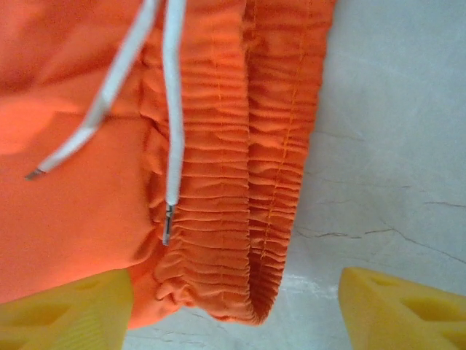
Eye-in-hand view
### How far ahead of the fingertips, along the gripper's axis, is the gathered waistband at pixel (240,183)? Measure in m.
About 0.02 m.

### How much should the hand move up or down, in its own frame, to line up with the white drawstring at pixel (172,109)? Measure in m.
0.05 m up.

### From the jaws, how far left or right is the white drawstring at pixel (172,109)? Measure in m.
0.02 m left.

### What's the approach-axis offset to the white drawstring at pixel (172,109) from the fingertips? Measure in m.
About 0.03 m.

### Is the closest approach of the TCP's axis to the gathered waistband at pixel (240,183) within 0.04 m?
Yes.

